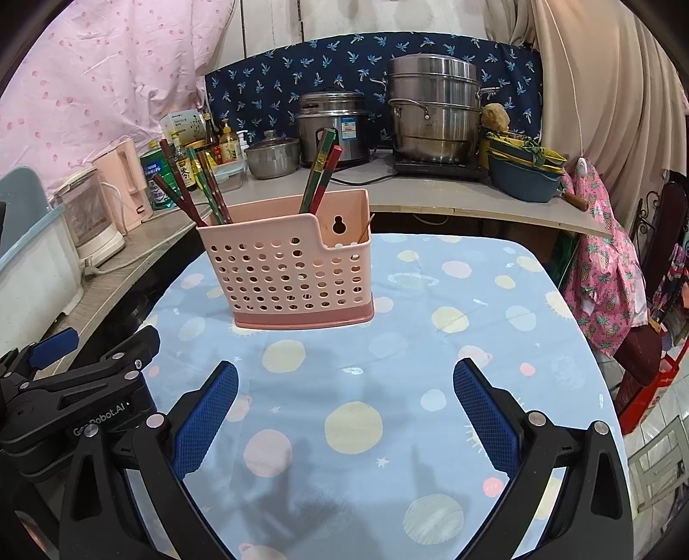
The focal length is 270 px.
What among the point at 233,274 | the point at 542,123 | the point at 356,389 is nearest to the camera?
the point at 356,389

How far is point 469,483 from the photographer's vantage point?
162 millimetres

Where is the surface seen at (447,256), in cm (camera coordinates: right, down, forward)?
(17.0, -5.7, 42.7)

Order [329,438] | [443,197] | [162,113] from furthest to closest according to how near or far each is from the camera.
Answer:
[162,113] → [443,197] → [329,438]

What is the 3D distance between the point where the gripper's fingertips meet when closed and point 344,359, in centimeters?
15.9

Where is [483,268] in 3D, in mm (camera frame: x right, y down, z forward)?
(222, -35, 391)

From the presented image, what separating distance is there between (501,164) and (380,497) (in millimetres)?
735

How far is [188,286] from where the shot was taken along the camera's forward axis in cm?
42.0

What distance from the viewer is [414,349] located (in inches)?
11.21

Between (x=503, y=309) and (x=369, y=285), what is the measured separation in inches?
7.42

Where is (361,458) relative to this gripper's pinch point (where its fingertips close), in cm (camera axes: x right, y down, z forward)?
(1.2, 10.9, 6.7)

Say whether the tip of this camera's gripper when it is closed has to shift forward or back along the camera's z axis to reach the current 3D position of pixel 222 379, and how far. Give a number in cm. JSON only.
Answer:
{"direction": "back", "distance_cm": 3.5}

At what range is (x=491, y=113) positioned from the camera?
61.5cm

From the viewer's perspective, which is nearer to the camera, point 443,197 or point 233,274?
point 233,274

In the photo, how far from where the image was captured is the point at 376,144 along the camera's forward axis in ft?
3.331

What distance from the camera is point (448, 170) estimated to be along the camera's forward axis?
651 millimetres

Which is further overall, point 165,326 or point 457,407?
point 165,326

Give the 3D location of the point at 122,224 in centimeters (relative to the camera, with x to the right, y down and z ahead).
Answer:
(-59.8, -17.5, 51.1)

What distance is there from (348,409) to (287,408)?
60 mm

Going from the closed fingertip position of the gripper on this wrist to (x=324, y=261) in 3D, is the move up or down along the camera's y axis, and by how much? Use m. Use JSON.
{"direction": "up", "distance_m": 0.065}

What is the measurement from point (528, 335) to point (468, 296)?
0.101 meters

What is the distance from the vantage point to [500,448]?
2.51 inches

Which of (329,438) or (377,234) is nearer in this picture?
(329,438)

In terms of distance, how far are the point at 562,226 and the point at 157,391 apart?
2.731 feet

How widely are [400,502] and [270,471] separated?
4.50 inches

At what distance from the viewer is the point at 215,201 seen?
278mm

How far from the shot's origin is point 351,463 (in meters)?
0.194
